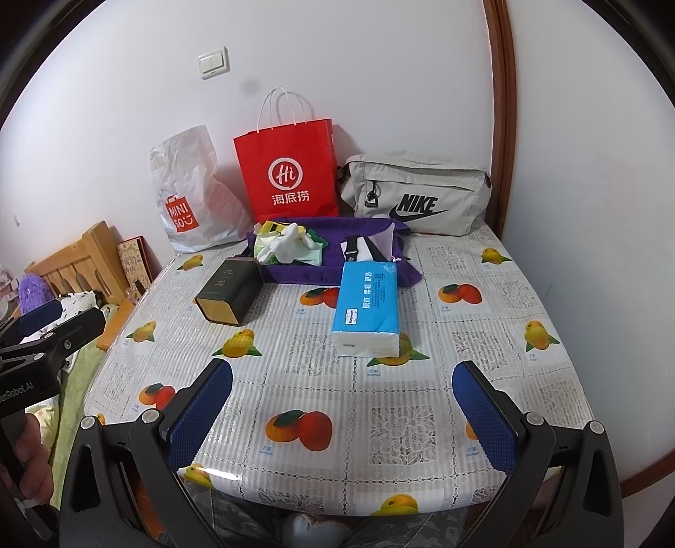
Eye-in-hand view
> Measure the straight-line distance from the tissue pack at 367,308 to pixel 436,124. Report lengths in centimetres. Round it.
~59 centimeters
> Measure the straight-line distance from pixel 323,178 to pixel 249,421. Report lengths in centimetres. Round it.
~54 centimeters
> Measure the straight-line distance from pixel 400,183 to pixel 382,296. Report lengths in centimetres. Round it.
~32 centimeters
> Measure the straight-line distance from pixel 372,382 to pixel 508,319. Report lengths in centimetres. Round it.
~26 centimeters
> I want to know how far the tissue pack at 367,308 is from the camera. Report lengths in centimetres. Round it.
About 35 centimeters from the camera.
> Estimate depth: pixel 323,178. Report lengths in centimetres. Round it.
About 59 centimeters from the camera.
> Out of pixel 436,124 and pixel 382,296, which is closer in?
Pretty sure it's pixel 382,296.
